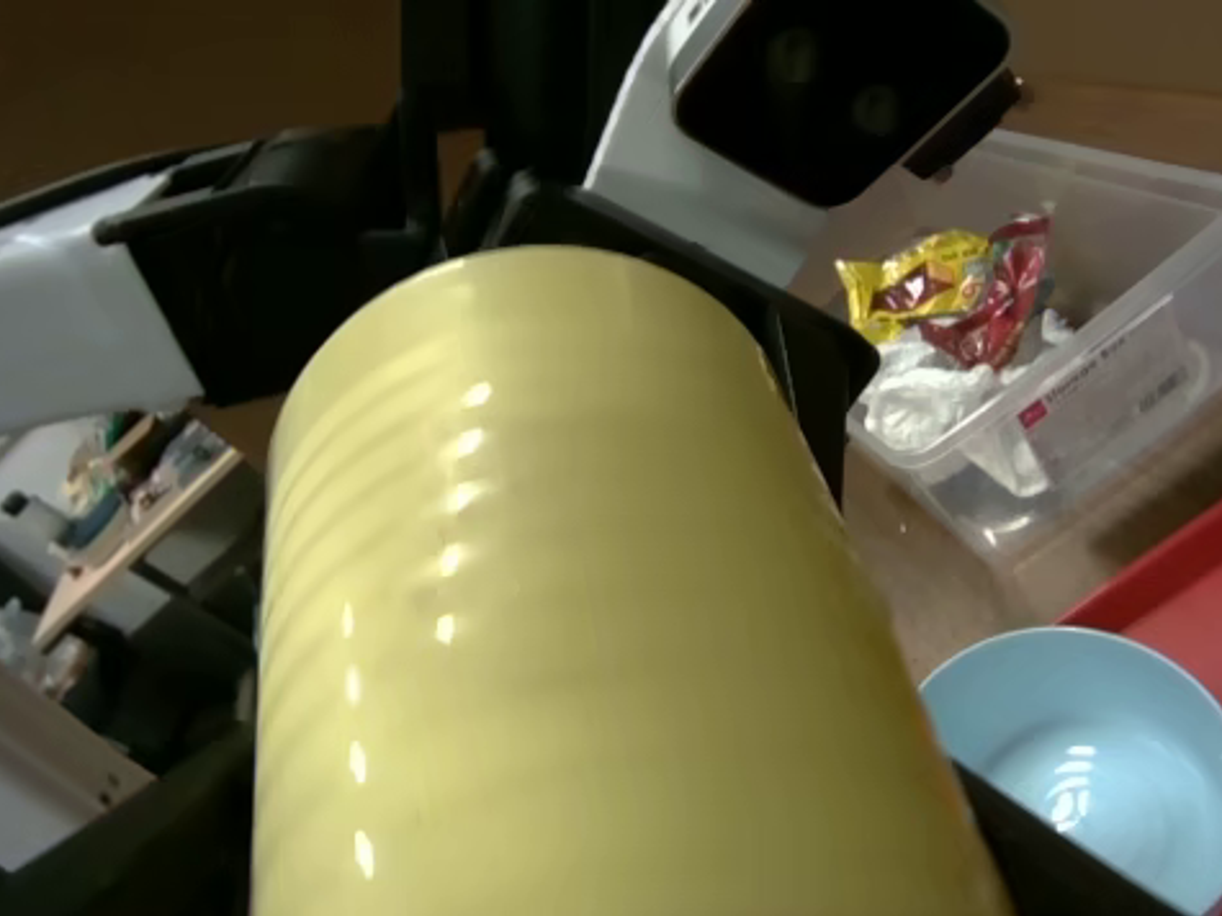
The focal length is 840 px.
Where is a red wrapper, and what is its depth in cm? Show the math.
Position in the image: (978, 338)
Edges: (955, 356), (1049, 233)
Span in the image = sqrt((1049 - 955)**2 + (356 - 233)**2) = 155 px
Actual span ~ 8.7 cm
Distance from the camera = focal length * actual span / span in the image = 840 * 8.7 / 155 = 47.1 cm
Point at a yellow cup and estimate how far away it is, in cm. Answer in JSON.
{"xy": [595, 734], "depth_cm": 6.0}
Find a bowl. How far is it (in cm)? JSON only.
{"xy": [1081, 721], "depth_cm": 33.4}
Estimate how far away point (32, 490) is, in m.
2.364
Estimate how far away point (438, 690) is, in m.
0.064
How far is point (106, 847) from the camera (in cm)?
6.4
